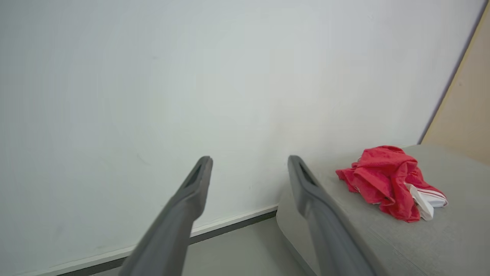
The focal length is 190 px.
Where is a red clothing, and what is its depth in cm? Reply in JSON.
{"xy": [385, 169], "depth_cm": 45.6}
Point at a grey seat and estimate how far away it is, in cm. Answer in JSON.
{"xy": [439, 246], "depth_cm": 35.9}
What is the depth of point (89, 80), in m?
0.364
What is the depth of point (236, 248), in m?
0.703
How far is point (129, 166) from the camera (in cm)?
47.2
